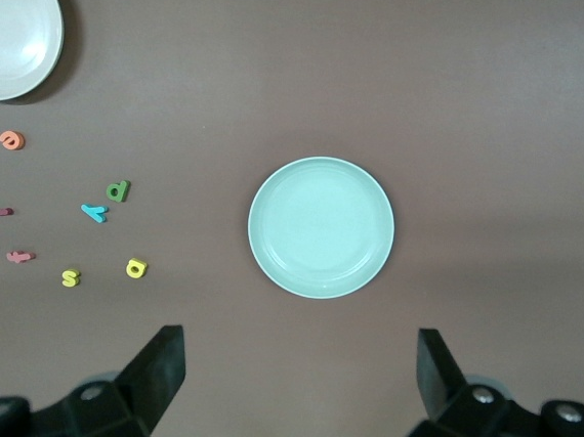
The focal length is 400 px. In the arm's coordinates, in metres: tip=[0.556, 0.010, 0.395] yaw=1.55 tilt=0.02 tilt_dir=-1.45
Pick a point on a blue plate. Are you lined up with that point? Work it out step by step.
Blue plate: at (322, 217)
Where the gripper would land: (324, 202)
Error right in the image ≈ -0.004 m
Error up in the image ≈ -0.021 m
Image right, in the arm's axes = (cos(yaw), sin(yaw)) = (cos(1.55), sin(1.55)) = (0.021, 1.000)
Image up, in the arm's axes = (-sin(yaw), cos(yaw)) = (-1.000, 0.021)
Move = error right × image right + error up × image up = -0.004 × (0.021, 1.000) + (-0.021) × (-1.000, 0.021) = (0.021, -0.004) m
New position = tip + move = (0.556, 0.010) + (0.021, -0.004) = (0.577, 0.006) m
Length of the move = √(0.021² + (-0.004)²) = 0.021 m
Lined up (within 0.02 m)? 0.021 ≥ 0.02, so no
